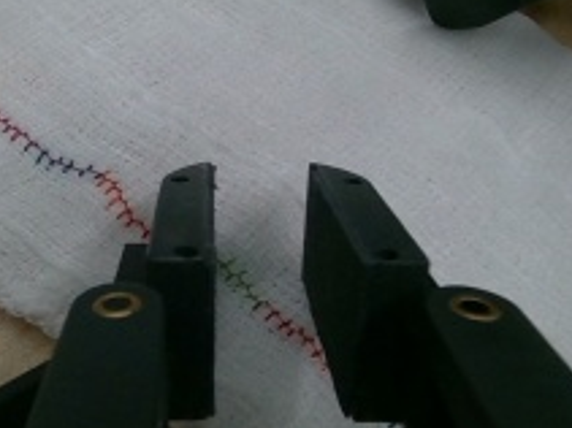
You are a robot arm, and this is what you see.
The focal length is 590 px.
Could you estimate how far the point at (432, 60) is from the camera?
That's 0.154 meters.
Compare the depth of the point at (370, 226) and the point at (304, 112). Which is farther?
Probably the point at (304, 112).
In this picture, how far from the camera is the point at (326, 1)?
The depth is 0.153 meters.
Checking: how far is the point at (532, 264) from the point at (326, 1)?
Close to 0.080 meters.
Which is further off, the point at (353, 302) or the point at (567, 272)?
The more distant is the point at (567, 272).
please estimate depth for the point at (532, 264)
Somewhere near 0.123 meters.
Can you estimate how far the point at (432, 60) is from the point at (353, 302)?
That's roughly 0.099 meters.
